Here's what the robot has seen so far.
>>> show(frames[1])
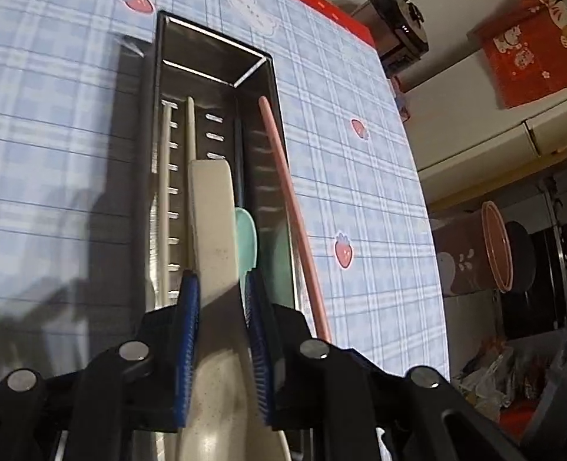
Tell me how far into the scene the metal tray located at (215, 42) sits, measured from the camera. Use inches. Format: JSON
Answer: {"result_in": 8.9}
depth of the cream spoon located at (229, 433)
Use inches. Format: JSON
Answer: {"result_in": 4.1}
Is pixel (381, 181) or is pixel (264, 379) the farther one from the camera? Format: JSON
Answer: {"result": "pixel (381, 181)"}
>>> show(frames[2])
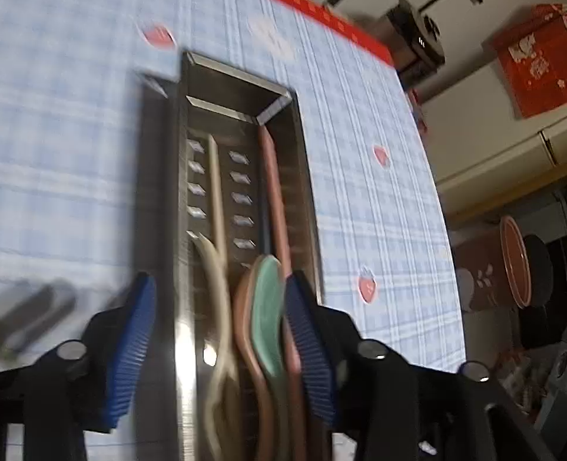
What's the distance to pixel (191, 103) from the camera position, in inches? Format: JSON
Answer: {"result_in": 9.5}
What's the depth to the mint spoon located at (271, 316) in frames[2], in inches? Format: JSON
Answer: {"result_in": 8.4}
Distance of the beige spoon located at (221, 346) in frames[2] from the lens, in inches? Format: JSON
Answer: {"result_in": 7.5}
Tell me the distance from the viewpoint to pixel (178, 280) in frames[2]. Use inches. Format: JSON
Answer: {"result_in": 6.4}
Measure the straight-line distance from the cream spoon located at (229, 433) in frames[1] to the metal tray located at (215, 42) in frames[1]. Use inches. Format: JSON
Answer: {"result_in": 9.2}
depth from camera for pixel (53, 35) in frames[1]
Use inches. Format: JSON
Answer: {"result_in": 7.0}
